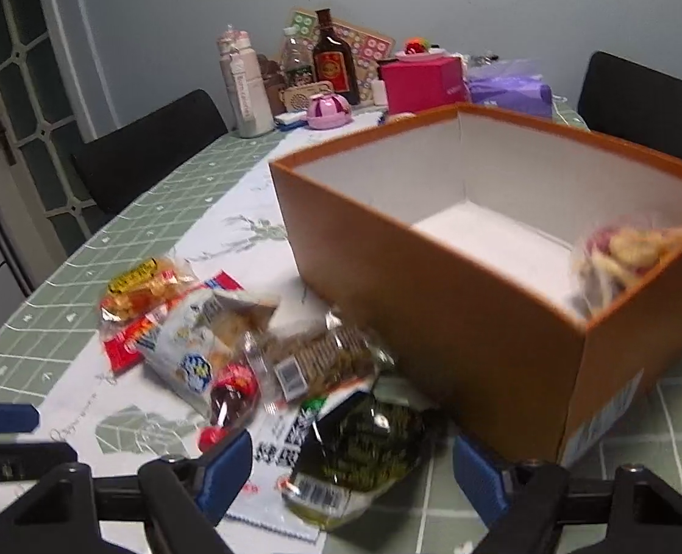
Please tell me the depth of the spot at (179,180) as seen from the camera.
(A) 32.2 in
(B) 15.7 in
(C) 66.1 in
A

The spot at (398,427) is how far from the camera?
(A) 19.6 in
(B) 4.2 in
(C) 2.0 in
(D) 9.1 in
D

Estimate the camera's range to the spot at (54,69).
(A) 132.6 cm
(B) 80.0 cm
A

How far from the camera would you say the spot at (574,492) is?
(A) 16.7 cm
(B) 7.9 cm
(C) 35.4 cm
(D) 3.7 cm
B

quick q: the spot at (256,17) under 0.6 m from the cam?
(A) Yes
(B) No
B

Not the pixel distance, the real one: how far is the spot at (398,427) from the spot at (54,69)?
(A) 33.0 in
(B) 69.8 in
B

